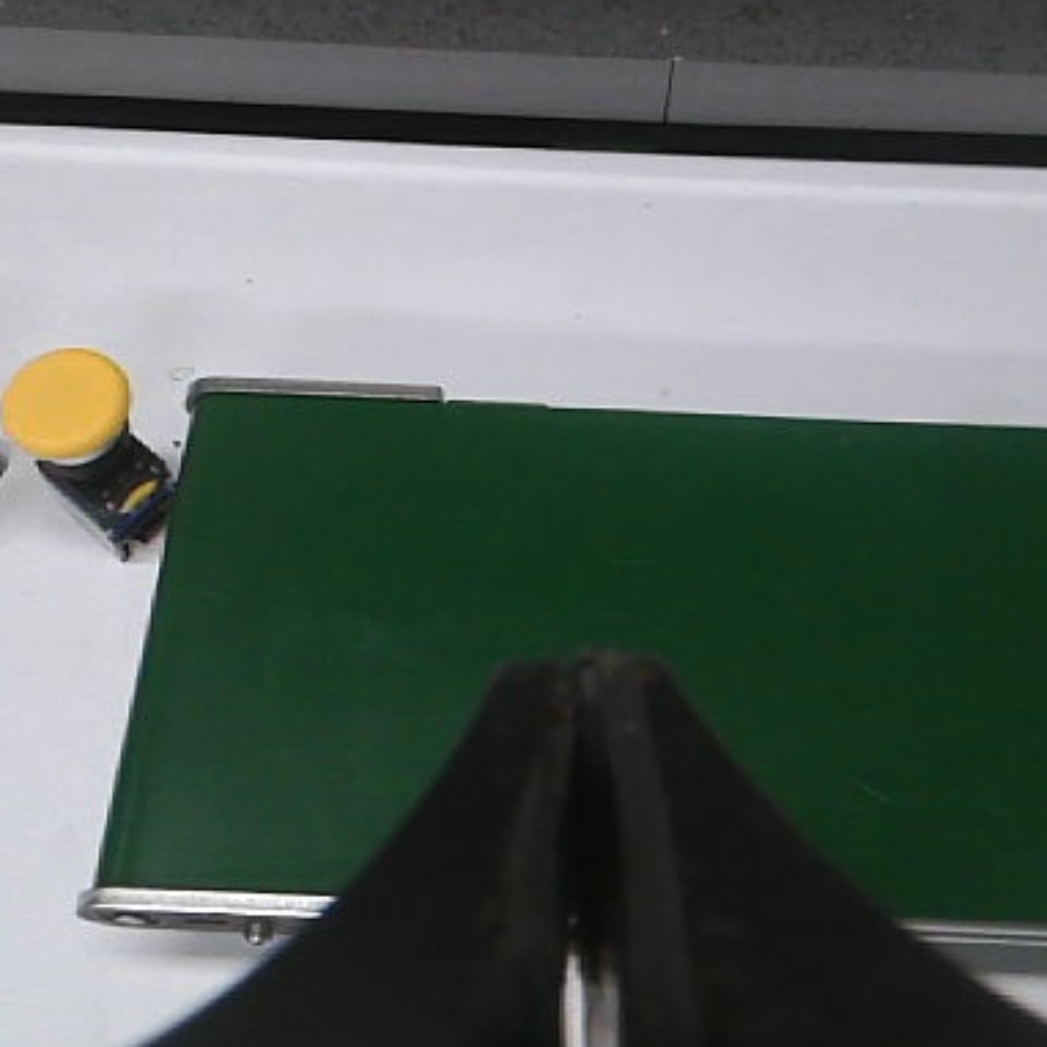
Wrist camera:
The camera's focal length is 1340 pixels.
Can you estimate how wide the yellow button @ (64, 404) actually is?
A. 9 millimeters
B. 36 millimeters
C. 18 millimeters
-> B.
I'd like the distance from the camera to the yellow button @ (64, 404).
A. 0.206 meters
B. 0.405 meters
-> B.
